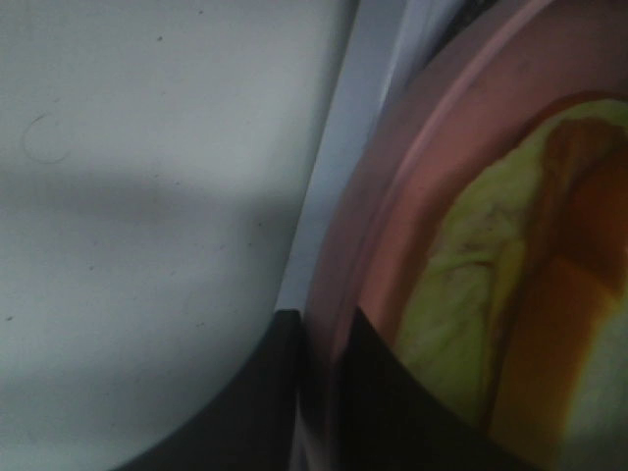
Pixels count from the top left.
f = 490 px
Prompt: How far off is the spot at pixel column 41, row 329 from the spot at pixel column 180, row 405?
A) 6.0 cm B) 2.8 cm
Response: A

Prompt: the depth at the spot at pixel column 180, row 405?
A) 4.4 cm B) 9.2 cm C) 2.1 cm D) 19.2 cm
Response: D

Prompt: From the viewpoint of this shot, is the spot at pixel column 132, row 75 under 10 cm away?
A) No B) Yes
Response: A

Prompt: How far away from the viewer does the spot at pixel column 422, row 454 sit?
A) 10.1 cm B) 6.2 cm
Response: B

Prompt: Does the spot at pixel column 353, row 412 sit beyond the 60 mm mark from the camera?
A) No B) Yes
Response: B

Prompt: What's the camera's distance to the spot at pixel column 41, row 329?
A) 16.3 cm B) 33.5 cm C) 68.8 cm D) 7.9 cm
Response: A

